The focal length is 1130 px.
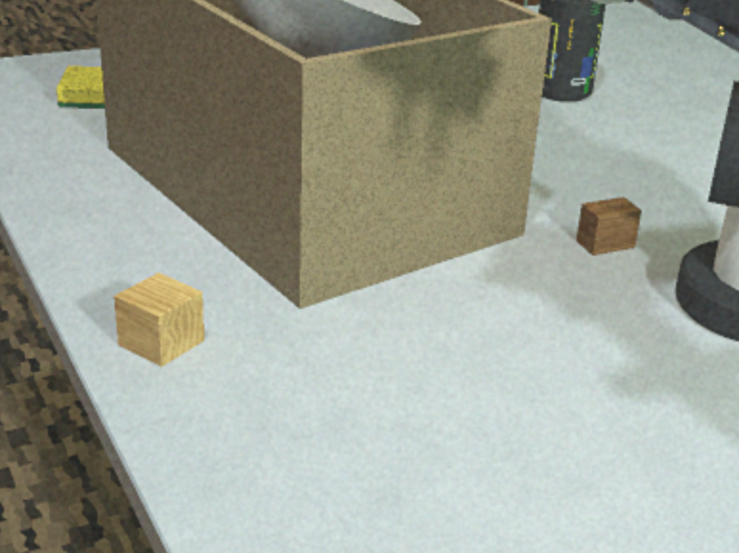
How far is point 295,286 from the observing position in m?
0.97

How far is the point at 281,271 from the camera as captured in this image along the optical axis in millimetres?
980

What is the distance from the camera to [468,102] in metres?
0.98

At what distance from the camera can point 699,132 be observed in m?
1.36

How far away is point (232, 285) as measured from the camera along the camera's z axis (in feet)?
3.29

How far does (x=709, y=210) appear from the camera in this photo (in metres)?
1.17

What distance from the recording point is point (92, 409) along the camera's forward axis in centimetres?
85.8

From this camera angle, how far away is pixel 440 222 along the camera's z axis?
1.03 m

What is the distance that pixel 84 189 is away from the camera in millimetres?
1147
